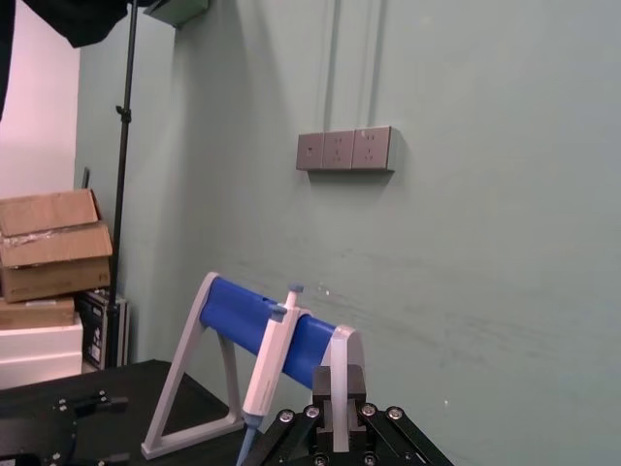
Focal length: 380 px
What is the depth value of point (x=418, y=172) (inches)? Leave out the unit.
29.7
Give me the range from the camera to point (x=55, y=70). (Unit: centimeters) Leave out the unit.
218.0
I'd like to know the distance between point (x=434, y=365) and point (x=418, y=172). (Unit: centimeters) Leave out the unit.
37.5
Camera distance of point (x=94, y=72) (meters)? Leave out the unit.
2.093
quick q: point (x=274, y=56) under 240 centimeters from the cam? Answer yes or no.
Yes.
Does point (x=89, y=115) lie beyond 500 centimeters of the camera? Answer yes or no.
No.
